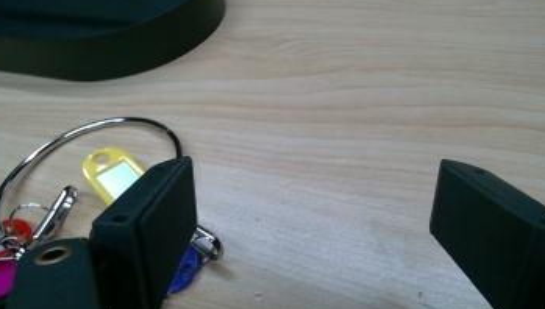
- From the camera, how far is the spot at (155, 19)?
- Close to 20.3 centimeters.
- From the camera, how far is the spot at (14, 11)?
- Close to 29.4 centimeters.
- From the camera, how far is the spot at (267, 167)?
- Close to 16.0 centimeters.
